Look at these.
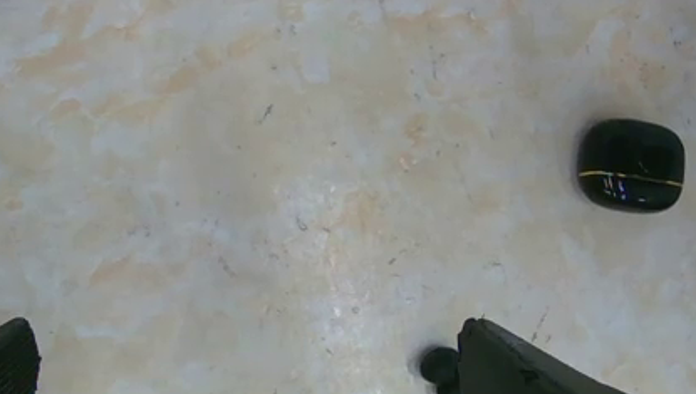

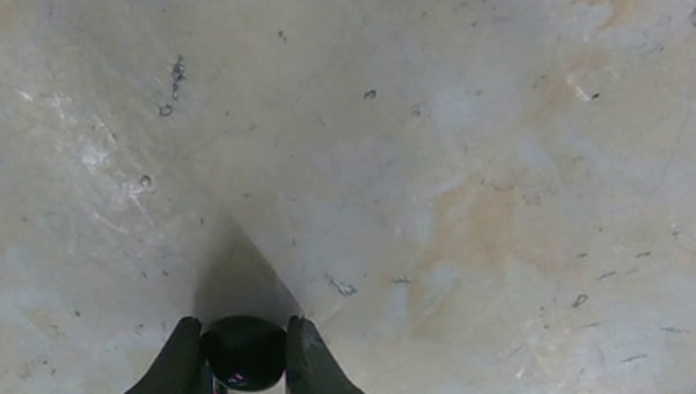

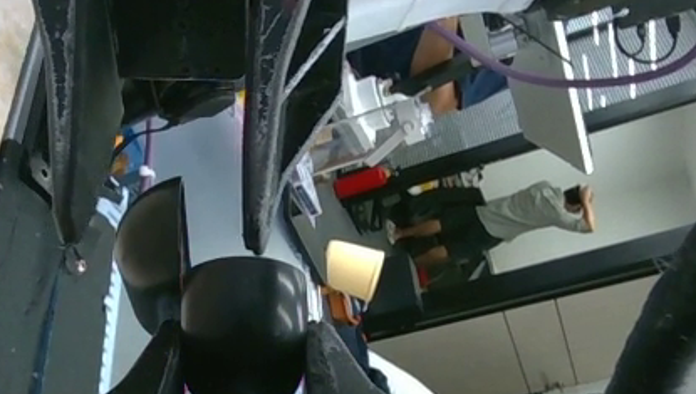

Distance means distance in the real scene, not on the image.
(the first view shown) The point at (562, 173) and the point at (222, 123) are 17.4cm apart.
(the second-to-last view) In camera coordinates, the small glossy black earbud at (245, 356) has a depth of 14.2cm.
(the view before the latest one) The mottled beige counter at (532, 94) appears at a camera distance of 13.1cm.
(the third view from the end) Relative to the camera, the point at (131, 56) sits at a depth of 30.4cm.
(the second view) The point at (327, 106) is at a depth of 13.0cm.
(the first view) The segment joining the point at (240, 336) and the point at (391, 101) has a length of 12.9cm.
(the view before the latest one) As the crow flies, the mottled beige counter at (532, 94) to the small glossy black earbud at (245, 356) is 7.2cm.
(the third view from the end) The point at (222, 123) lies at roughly 31.7cm from the camera.
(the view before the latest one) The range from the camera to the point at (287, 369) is 12.7cm.
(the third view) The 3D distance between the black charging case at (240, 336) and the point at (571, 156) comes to 110.2cm.
